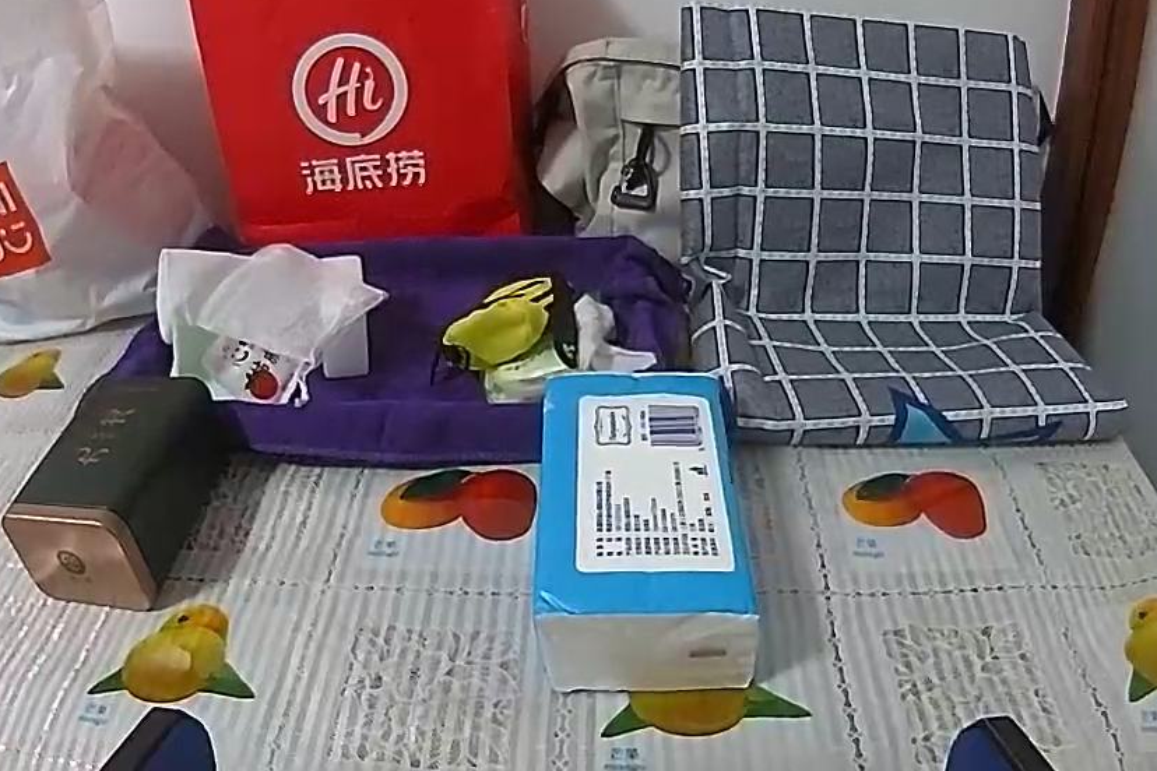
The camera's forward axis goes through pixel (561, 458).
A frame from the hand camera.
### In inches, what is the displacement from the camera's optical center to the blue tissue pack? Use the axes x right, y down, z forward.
[1.0, 1.9, 13.1]

